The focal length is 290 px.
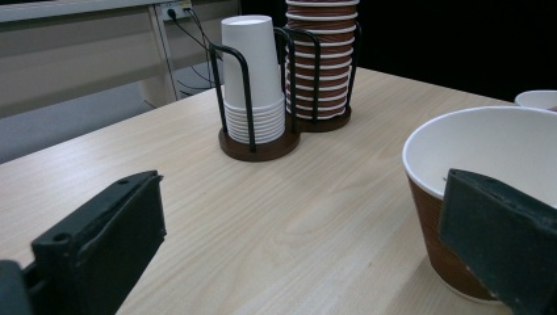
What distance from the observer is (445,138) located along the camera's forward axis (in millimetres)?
196

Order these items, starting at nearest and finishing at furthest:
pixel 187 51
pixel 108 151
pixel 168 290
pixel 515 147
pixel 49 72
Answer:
pixel 515 147, pixel 168 290, pixel 108 151, pixel 49 72, pixel 187 51

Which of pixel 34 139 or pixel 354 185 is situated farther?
pixel 34 139

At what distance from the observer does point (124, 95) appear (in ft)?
6.937

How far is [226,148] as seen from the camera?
0.348 m

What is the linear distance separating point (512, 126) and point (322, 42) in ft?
0.696

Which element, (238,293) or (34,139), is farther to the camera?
(34,139)

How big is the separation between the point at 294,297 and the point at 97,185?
9.75 inches

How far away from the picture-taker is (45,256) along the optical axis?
0.052 meters

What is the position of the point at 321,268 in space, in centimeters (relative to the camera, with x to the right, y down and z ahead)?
(3.3, 8.7, 22.2)

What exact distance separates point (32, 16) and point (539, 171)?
1.545m

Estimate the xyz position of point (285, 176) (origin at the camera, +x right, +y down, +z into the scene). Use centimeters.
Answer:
(0.8, 2.1, 31.7)

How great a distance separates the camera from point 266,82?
314mm

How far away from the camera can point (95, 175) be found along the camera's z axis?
1.080ft

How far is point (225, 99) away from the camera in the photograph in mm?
341

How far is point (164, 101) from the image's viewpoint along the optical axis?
68.54 inches

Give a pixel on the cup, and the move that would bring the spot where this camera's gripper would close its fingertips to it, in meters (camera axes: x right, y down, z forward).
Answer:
(485, 143), offset (0.133, -0.017, 0.081)

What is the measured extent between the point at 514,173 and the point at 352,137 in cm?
20.2
